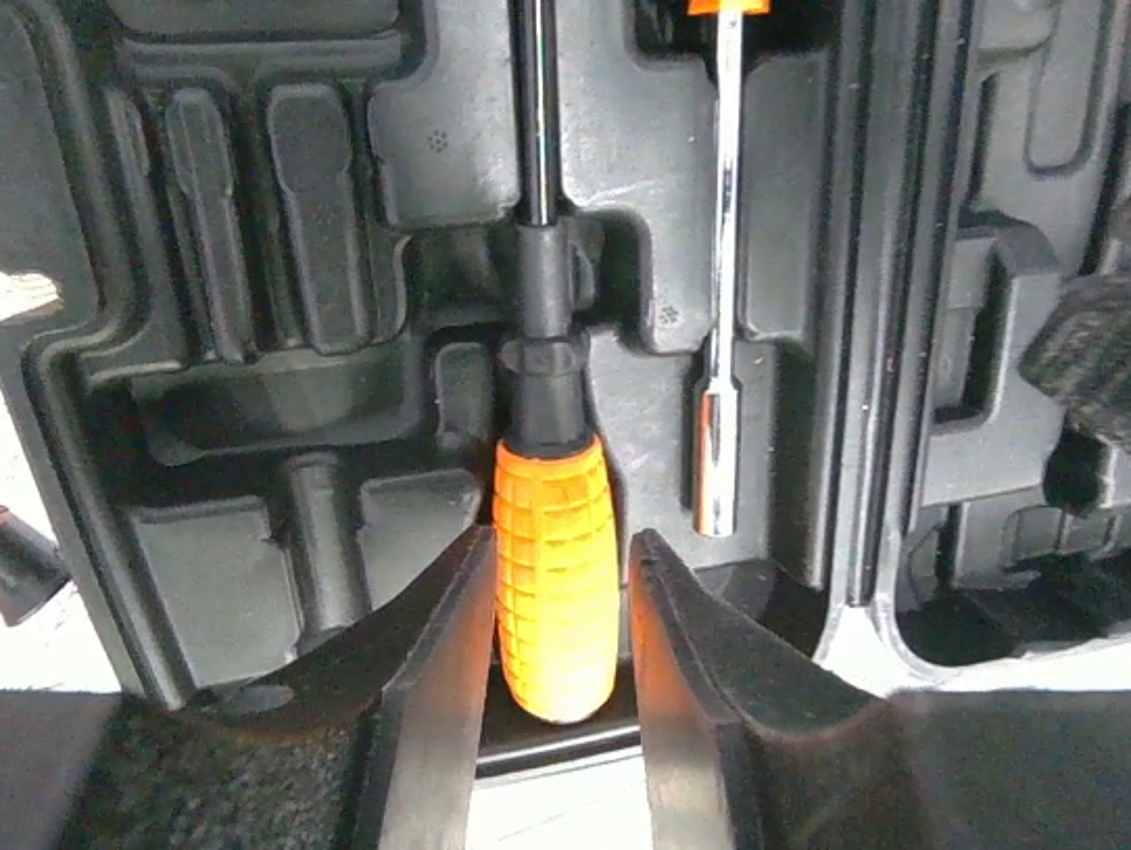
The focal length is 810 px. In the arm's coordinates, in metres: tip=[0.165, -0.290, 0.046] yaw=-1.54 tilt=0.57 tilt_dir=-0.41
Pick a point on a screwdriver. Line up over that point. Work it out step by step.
Screwdriver: at (558, 592)
Spot straight below the gripper: (556, 544)
Error right in the picture: about 0.001 m
Error up in the picture: about -0.010 m
Picture right, in the arm's axes = (cos(yaw), sin(yaw)) = (cos(-1.54), sin(-1.54)) = (0.031, -1.000)
Picture up, in the arm's axes = (-sin(yaw), cos(yaw)) = (1.000, 0.031)
Move = error right * picture right + error up * picture up = 0.001 * (0.031, -1.000) + (-0.010) * (1.000, 0.031) = (-0.010, -0.001) m
Target = tip + move = (0.165, -0.290) + (-0.010, -0.001) = (0.155, -0.291) m
Distance to move = sqrt((-0.010)^2 + (-0.001)^2) = 0.010 m
Lined up before the move (within 0.02 m)? 0.010 < 0.02, so yes
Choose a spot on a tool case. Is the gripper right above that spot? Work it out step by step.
Tool case: at (243, 136)
Spot straight below the gripper: (556, 544)
Error right in the picture: about -0.046 m
Error up in the picture: about 0.070 m
Picture right, in the arm's axes = (cos(yaw), sin(yaw)) = (cos(-1.54), sin(-1.54)) = (0.031, -1.000)
Picture up, in the arm's axes = (-sin(yaw), cos(yaw)) = (1.000, 0.031)
Move = error right * picture right + error up * picture up = -0.046 * (0.031, -1.000) + 0.070 * (1.000, 0.031) = (0.069, 0.048) m
Target = tip + move = (0.165, -0.290) + (0.069, 0.048) = (0.234, -0.242) m
Distance to move = sqrt(0.069^2 + 0.048^2) = 0.084 m
Lined up (within 0.02 m)? 0.084 >= 0.02, so no
